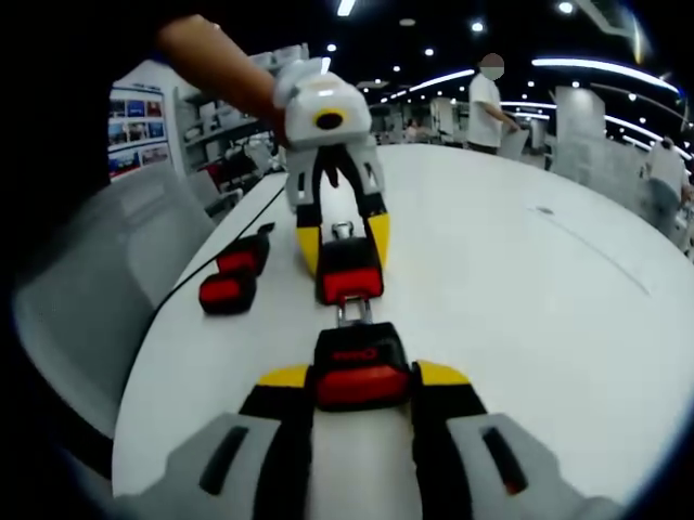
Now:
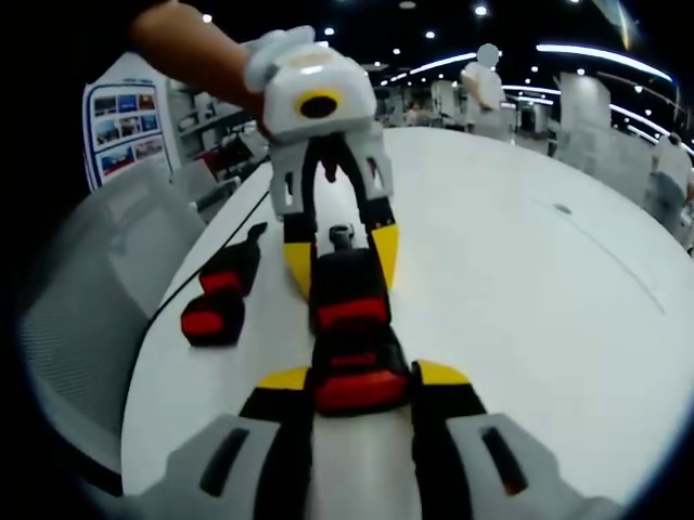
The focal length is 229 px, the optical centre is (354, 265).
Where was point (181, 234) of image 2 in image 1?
[193, 231]
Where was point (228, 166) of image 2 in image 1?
[231, 178]
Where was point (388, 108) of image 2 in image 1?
[388, 126]
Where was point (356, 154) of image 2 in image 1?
[355, 160]
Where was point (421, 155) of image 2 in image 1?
[417, 168]
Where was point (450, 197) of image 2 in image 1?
[442, 202]
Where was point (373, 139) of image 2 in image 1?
[369, 148]
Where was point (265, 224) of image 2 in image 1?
[272, 224]
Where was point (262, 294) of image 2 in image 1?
[274, 273]
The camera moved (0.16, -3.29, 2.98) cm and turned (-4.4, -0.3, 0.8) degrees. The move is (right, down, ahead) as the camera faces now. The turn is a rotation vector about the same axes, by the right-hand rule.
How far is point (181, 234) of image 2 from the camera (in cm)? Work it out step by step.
Match in image 1: (193, 231)
Lens distortion: too large to triangulate
Estimated depth ~ 31.2 cm
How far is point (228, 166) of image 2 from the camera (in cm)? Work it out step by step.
Match in image 1: (231, 178)
Lens distortion: too large to triangulate
Estimated depth ~ 194.9 cm
